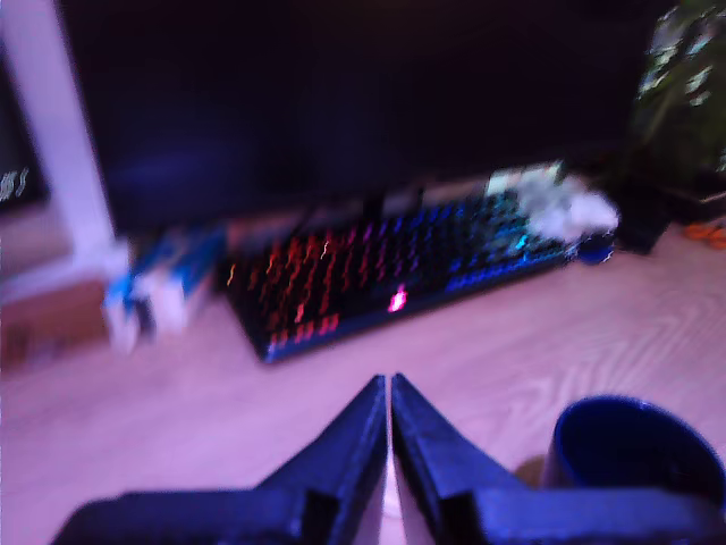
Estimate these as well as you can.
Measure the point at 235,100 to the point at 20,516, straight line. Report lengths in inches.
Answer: approx 12.3 inches
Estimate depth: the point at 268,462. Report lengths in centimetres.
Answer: It's 36.2 centimetres away.
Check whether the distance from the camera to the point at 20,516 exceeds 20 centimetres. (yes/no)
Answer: Yes.
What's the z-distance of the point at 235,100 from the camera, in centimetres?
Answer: Looks like 37.7 centimetres.
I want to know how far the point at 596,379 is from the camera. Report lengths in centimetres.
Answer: The depth is 43.9 centimetres.
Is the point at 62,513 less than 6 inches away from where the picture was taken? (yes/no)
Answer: No.
